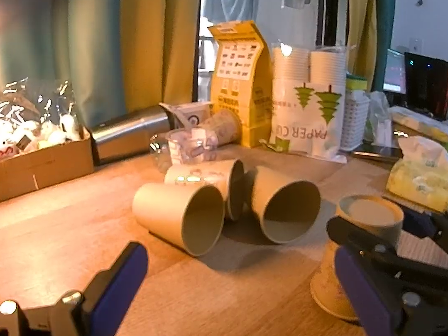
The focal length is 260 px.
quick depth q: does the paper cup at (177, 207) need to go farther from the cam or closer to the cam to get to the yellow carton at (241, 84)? farther
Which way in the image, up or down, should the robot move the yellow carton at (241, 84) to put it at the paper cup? down
